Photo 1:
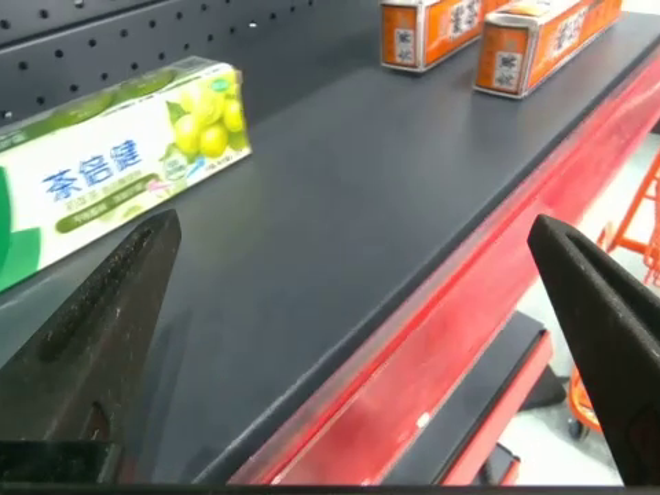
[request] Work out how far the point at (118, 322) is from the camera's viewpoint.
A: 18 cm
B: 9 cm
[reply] B
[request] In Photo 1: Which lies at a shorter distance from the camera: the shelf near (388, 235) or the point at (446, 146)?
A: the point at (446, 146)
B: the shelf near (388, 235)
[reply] B
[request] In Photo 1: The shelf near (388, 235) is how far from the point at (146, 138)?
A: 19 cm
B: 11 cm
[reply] B
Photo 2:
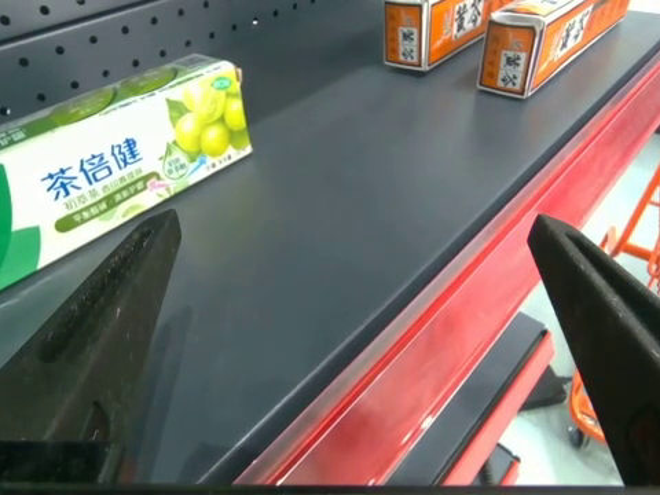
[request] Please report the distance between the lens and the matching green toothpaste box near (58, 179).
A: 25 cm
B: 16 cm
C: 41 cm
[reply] B
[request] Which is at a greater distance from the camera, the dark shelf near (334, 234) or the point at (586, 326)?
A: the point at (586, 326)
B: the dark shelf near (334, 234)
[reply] B
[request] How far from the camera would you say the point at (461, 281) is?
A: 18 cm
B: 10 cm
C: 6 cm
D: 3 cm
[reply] A
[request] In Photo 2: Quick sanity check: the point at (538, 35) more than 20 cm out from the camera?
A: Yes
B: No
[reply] A
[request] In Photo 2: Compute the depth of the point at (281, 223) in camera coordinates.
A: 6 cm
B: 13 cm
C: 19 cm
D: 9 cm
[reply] C
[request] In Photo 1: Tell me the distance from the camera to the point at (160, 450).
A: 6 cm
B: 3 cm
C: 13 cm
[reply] C
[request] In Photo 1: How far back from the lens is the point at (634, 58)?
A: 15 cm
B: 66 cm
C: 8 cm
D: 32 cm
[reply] D
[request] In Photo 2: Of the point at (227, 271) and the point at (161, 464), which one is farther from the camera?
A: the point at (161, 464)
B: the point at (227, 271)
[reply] B
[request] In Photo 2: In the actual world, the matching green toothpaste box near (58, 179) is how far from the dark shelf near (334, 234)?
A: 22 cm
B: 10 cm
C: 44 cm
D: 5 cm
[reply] B
